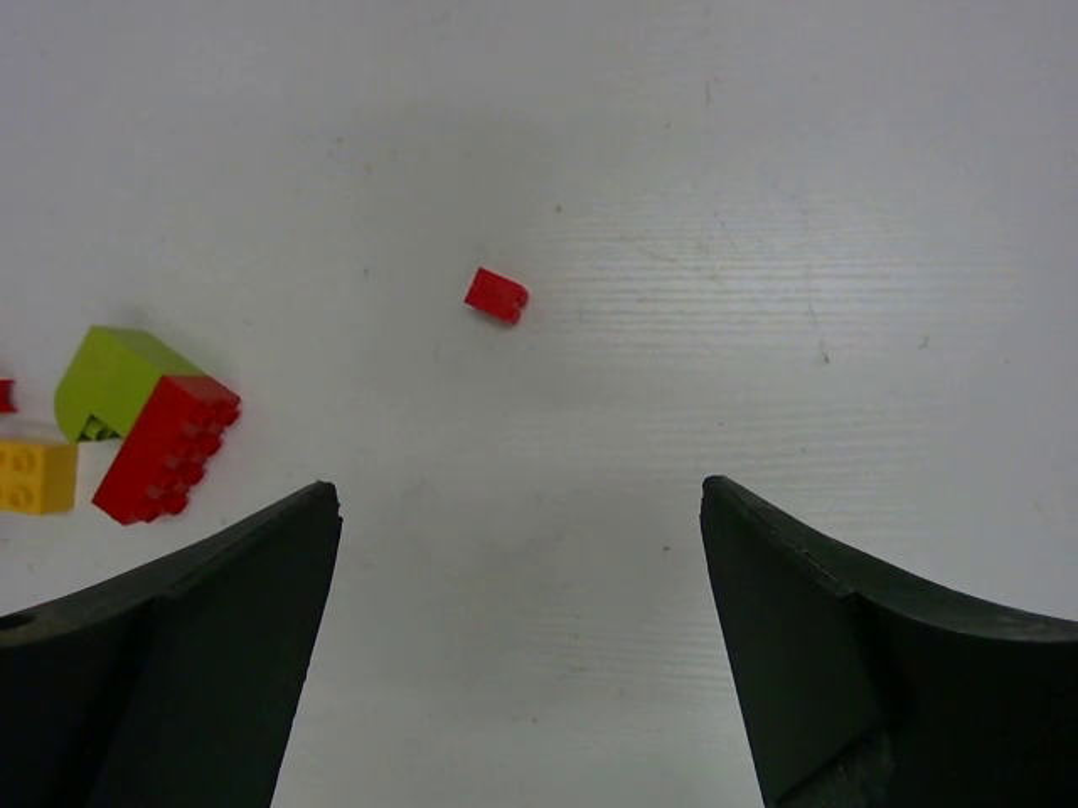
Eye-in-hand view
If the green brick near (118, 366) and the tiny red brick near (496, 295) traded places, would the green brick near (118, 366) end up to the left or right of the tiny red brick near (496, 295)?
Right.
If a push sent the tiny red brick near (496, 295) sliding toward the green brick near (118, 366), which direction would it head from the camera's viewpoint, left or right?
Left.
